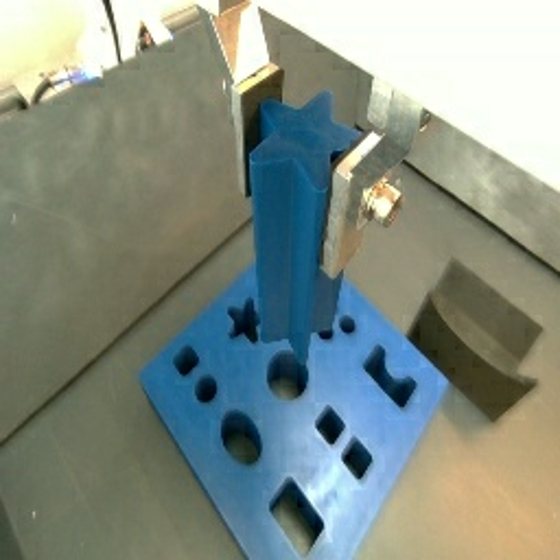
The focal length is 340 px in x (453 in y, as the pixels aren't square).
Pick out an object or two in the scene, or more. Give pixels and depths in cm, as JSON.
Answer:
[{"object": "wide blue block", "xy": [281, 449], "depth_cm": 32.3}]

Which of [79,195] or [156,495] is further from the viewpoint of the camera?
[79,195]

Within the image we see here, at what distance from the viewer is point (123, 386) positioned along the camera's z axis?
39.9cm

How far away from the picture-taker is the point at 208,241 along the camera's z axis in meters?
0.490

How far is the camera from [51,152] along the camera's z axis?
1.222 feet

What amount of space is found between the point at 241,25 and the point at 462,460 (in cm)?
39.9

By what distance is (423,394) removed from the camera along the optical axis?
354mm

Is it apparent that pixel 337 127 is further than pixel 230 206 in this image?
No

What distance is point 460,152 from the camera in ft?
1.801

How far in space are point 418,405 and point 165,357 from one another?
26.6cm

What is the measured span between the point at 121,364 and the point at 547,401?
1.704 ft

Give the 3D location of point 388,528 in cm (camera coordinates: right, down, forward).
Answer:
(11.6, 18.6, 34.2)

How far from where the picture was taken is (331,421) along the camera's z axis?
353mm

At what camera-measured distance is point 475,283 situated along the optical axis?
456 mm

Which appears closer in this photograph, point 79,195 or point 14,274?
point 14,274

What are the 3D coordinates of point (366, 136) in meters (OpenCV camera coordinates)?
(0.031, -0.037, 0.115)

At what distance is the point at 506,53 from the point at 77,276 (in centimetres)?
42.8

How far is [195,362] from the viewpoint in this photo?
381mm
